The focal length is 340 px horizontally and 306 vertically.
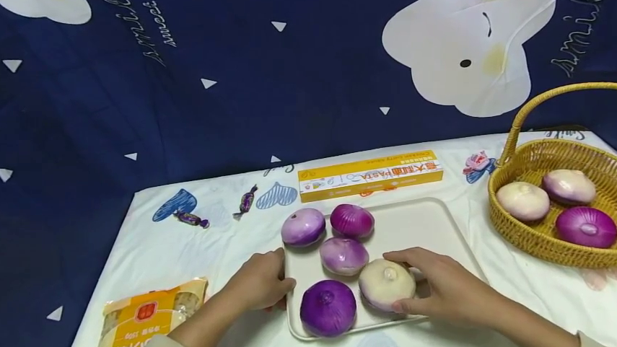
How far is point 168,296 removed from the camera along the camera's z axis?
1.802ft

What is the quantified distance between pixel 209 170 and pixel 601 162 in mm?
751

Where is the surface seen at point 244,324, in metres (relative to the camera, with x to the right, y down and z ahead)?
(-0.093, 0.244, 0.528)

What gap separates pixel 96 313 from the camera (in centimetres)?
57.3

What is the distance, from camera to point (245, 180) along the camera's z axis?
0.740 metres

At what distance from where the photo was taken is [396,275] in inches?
18.48

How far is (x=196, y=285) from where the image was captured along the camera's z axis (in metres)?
0.557

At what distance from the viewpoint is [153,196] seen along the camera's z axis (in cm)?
74.4

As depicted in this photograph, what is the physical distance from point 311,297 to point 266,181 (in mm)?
307

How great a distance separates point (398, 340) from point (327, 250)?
162 mm

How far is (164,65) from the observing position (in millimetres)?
547

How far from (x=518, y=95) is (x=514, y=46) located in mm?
111

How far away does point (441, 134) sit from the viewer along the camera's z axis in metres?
0.722

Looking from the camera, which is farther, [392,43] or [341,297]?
[392,43]

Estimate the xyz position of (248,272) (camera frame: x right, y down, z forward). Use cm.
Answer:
(-8.0, 14.8, 47.9)

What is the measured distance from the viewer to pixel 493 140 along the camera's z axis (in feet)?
2.412

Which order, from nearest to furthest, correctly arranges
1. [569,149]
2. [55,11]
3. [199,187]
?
[55,11]
[569,149]
[199,187]

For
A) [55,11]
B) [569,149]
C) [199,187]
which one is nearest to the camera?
[55,11]

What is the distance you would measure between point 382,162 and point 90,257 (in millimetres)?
552

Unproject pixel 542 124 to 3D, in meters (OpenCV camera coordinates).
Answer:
(0.512, -0.119, 0.704)

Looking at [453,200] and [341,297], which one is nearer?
[341,297]

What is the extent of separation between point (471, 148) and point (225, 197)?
1.754 ft

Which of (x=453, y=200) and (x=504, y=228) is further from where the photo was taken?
(x=453, y=200)
